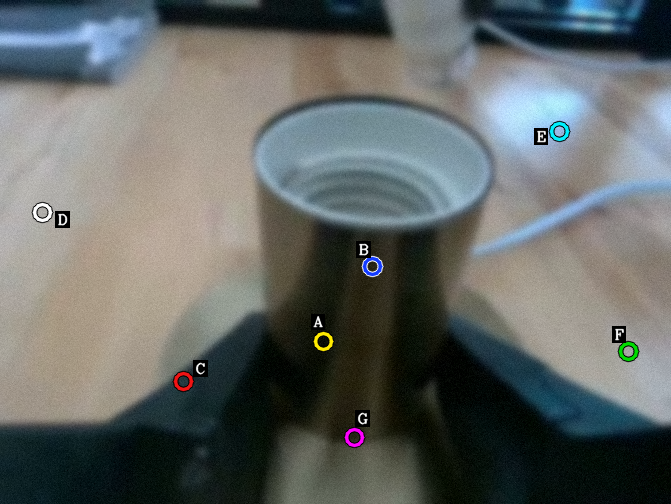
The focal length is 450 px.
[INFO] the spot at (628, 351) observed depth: 159 mm.
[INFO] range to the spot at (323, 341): 79 mm.
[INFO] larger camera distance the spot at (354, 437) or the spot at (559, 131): The spot at (559, 131).
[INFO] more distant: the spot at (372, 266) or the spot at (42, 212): The spot at (42, 212).
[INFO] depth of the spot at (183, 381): 69 mm.
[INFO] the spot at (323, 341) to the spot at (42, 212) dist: 167 mm.
